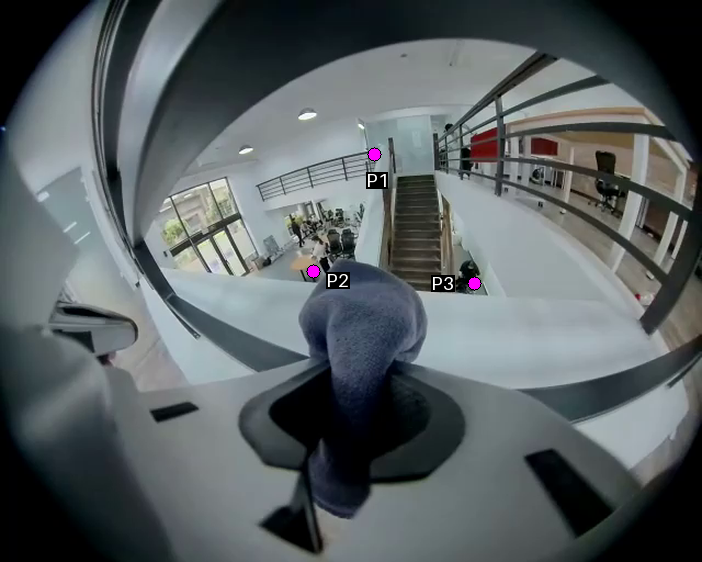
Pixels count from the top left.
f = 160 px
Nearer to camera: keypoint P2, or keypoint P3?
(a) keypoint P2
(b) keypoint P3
b
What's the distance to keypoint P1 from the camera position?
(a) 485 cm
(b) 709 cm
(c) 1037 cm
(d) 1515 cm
a
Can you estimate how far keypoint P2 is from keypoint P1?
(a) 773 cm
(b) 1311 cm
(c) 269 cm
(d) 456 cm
d
